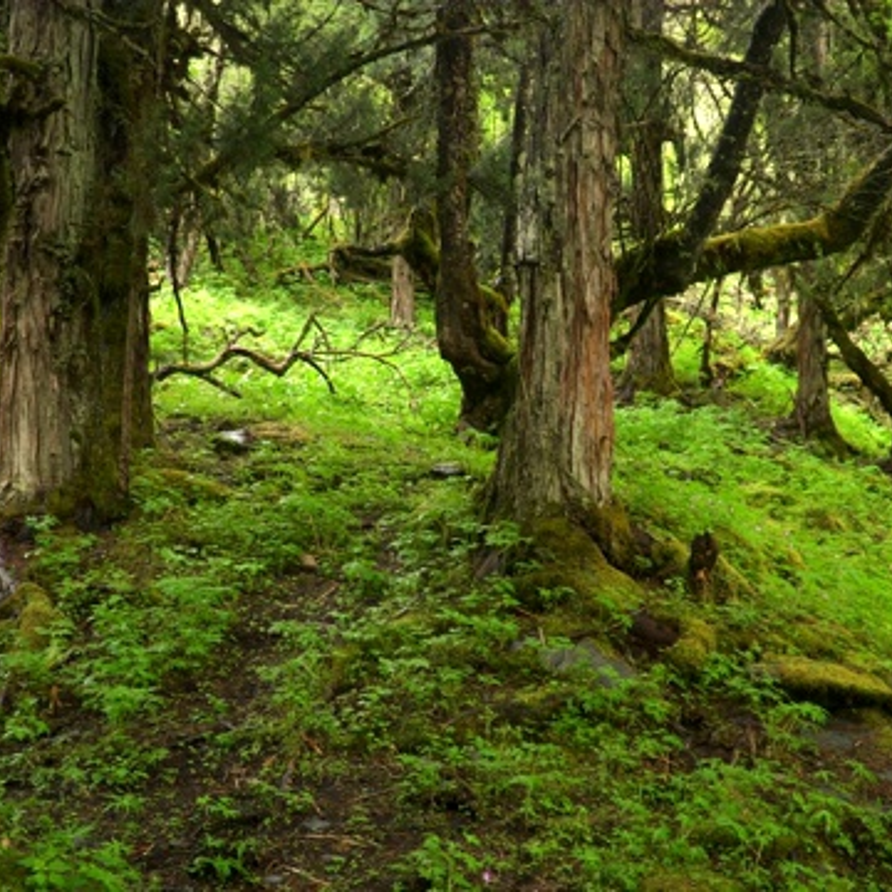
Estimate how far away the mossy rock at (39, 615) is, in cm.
639.8
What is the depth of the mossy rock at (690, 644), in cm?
635.9
